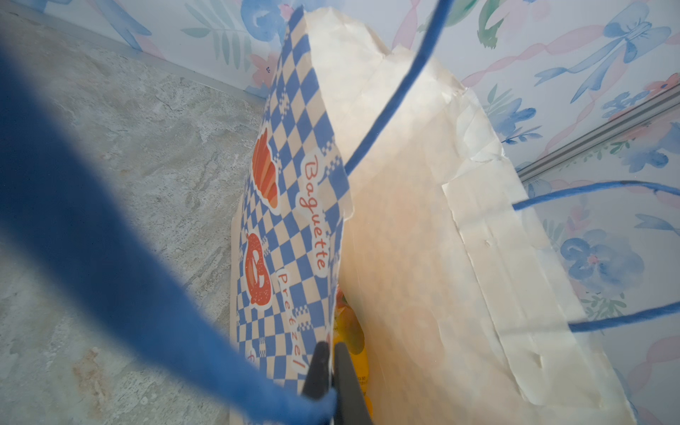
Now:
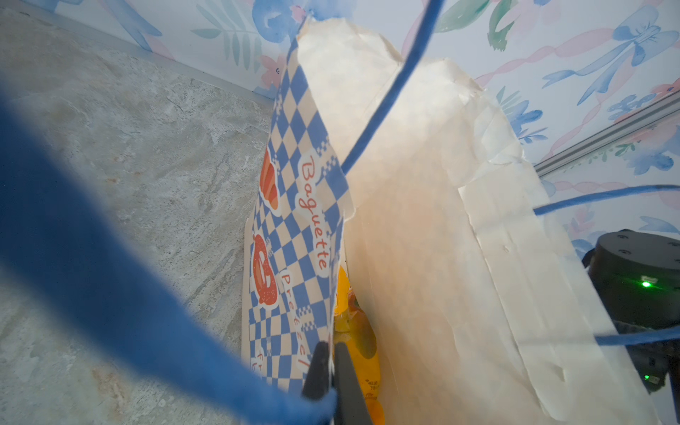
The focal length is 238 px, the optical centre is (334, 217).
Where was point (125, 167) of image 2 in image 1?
[111, 165]
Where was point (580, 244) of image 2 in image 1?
[576, 242]
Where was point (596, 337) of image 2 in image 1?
[569, 324]
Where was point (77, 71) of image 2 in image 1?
[65, 70]
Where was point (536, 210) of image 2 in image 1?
[514, 206]
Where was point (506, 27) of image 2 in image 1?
[496, 24]
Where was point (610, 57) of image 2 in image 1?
[601, 54]
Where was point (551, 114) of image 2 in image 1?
[545, 112]
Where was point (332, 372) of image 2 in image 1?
on the gripper
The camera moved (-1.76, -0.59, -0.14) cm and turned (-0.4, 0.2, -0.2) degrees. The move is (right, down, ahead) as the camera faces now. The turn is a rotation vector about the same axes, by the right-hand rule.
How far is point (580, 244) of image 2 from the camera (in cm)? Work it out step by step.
Match in image 1: (576, 242)
Lens distortion: small
With the camera's turn undone = (576, 242) rotated by (0.4, -0.2, 0.2) degrees = (574, 241)
Disparity in x = 574 - 580 = -6 px, too small to triangulate
Estimated depth ≈ 65.7 cm
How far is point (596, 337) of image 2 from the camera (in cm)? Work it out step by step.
Match in image 1: (569, 324)
Lens distortion: small, but non-square pixels can throw off triangulation
Estimated depth ≈ 13.9 cm
